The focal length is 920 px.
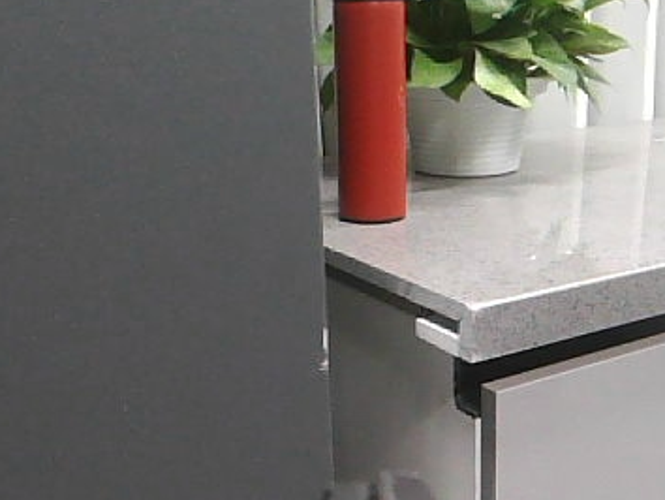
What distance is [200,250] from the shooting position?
1.599 feet

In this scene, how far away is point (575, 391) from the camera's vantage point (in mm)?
712

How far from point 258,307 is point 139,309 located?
0.067m

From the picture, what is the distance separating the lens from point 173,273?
48.2 centimetres

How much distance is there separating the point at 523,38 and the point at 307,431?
1.993 feet

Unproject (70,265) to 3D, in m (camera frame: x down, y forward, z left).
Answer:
(0.008, 0.459, 0.128)

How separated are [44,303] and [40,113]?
0.091m

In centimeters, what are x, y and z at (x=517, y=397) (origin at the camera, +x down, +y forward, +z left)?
(11.1, 68.4, -14.0)

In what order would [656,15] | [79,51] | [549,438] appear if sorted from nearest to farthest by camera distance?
[79,51], [549,438], [656,15]

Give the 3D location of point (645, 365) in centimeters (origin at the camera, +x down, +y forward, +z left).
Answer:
(9.5, 74.4, -25.8)

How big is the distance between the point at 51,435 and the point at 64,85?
0.168 meters

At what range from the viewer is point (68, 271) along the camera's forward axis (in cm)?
45.9

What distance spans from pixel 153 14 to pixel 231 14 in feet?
0.140

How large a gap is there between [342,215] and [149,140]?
445mm

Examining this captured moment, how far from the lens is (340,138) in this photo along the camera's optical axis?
2.907 feet

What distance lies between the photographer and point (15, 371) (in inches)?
17.76

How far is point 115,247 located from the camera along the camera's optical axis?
46.5cm

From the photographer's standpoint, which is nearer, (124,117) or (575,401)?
(124,117)

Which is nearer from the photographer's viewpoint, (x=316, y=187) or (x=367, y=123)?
(x=316, y=187)

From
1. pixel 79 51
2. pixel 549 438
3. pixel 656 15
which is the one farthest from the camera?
pixel 656 15

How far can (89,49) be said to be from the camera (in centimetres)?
44.4

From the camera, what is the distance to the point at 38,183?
0.446 meters

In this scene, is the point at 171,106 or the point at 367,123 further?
the point at 367,123
